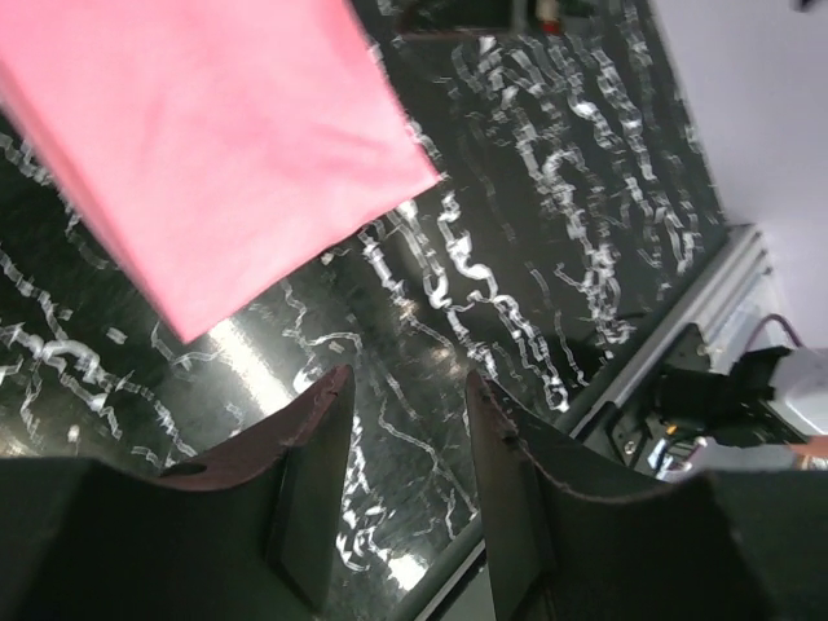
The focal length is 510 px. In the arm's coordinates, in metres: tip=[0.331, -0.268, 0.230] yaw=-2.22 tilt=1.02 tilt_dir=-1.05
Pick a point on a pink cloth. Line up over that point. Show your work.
Pink cloth: at (223, 139)
Going straight down, the gripper lands at: (236, 352)
Error right in the picture ≈ -0.017 m
Error up in the picture ≈ 0.130 m
Picture right, in the arm's axes = (cos(yaw), sin(yaw)) = (cos(-2.22), sin(-2.22)) = (-0.605, -0.797)
Picture up, in the arm's axes = (-sin(yaw), cos(yaw)) = (0.797, -0.605)
Move = error right × picture right + error up × picture up = -0.017 × (-0.605, -0.797) + 0.130 × (0.797, -0.605) = (0.114, -0.065) m
Goal = tip + move = (0.331, -0.268) + (0.114, -0.065) = (0.445, -0.333) m
Length of the move = √(0.114² + (-0.065)²) = 0.131 m
Lined up before the move (within 0.02 m)? 0.131 ≥ 0.02, so no
